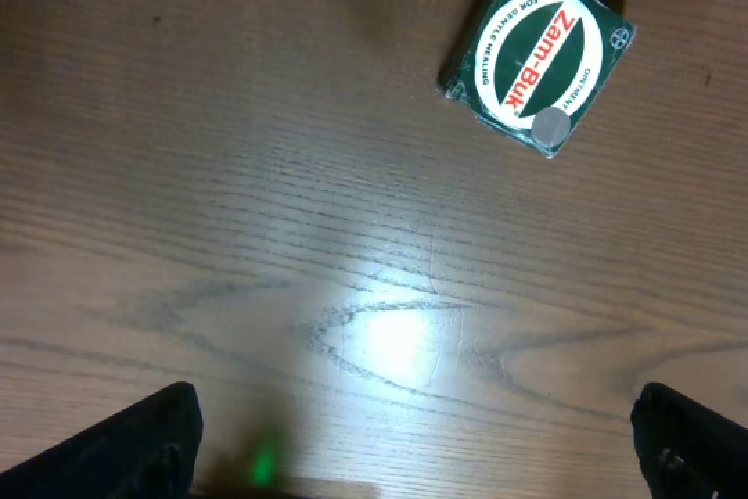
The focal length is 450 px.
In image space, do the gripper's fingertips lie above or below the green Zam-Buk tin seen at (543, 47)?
below
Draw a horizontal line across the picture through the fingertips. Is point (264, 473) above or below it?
below
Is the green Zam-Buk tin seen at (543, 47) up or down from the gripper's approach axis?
up
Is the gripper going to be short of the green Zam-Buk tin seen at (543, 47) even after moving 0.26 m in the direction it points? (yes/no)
no
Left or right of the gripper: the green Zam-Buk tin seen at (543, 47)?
right
